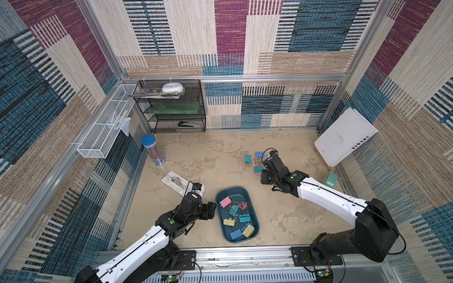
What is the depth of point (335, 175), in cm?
85.7
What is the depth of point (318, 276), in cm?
72.7
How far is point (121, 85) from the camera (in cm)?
90.4
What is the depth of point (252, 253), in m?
0.77
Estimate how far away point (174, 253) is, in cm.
64.7
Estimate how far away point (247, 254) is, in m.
0.77
